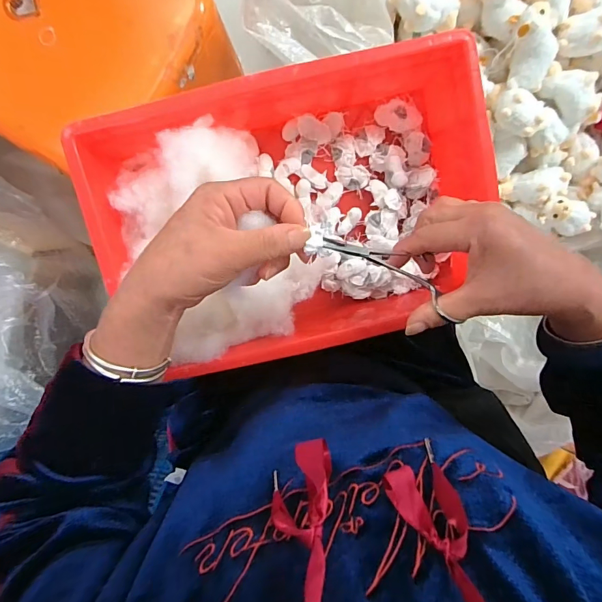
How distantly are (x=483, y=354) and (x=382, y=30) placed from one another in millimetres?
638

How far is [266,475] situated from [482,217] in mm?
234

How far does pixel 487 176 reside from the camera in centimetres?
35.5

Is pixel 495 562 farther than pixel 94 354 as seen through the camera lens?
No

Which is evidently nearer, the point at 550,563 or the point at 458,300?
the point at 550,563

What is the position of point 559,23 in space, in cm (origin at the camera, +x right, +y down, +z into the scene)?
(45.2, -48.6, 68.6)

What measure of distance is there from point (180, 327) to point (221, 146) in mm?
168

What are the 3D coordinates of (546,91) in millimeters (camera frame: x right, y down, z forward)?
(453, -387, 724)

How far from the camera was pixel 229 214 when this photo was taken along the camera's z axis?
0.876 ft

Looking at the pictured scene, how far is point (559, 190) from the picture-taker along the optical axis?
78.5 centimetres

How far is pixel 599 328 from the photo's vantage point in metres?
0.28

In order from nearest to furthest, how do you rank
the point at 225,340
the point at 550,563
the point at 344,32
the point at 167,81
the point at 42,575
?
the point at 550,563, the point at 42,575, the point at 225,340, the point at 167,81, the point at 344,32

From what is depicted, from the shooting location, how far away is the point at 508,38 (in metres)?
0.68

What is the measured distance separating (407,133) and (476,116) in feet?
0.27

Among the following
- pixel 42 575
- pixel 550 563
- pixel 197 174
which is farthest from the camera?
pixel 197 174

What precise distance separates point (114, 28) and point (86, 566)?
24.89 inches

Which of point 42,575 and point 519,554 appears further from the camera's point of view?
point 42,575

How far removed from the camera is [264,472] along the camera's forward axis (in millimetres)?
273

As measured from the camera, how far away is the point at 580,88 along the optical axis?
2.269ft

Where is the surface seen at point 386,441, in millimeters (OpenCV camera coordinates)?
(64, 104, 290)

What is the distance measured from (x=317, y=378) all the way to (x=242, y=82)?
310 millimetres

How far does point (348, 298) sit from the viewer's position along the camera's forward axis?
455 mm

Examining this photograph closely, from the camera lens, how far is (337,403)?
1.293 feet
